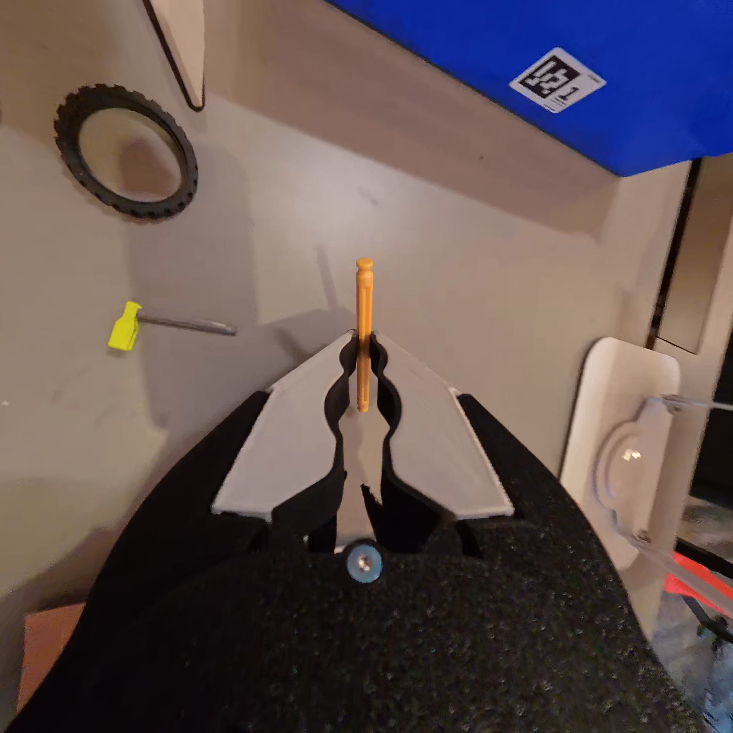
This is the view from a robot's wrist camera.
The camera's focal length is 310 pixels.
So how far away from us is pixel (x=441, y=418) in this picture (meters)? 0.086 m
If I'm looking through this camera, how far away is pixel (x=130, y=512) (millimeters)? 138 mm
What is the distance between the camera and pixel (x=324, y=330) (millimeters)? 166 mm
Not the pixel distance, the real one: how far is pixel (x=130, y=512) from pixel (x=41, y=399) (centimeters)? 6.0 cm
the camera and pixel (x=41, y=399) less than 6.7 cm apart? no
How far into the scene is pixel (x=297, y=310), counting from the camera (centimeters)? 15.9 cm
